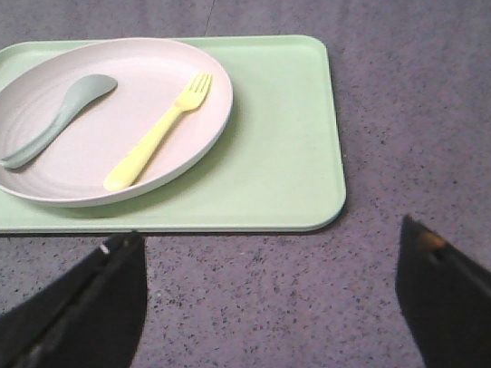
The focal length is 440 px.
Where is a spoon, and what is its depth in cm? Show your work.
Pixel: (88, 87)
Endpoints: (3, 166), (105, 75)
Size in the image = √((105 - 3)² + (166 - 75)²) = 137 px
True size ≈ 13.5 cm
Depth = focal length × true size / size in the image = 440 × 13.5 / 137 = 43.4 cm
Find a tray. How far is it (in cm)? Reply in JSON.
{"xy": [272, 173], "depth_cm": 36.9}
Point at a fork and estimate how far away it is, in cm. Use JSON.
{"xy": [129, 169], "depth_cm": 37.8}
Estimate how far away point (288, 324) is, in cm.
28.0
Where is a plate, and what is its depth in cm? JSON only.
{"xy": [152, 69], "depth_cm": 48.1}
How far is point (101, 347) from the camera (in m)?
0.090
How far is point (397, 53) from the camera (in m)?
0.491
